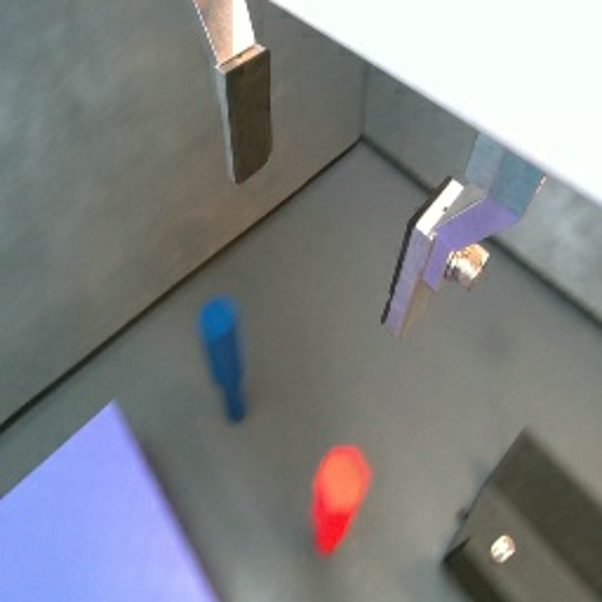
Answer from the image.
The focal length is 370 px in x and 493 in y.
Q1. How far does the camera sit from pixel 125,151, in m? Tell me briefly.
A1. It's 0.317 meters away.

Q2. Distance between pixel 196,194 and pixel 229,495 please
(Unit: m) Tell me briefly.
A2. Roughly 0.206 meters.

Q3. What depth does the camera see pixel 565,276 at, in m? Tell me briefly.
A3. Close to 0.347 meters.

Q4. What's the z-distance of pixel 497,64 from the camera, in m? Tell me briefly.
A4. Estimated at 0.064 meters.

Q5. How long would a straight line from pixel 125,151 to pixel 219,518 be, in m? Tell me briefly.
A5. I'd say 0.240 meters.

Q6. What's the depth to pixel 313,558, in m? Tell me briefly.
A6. About 0.248 meters from the camera.

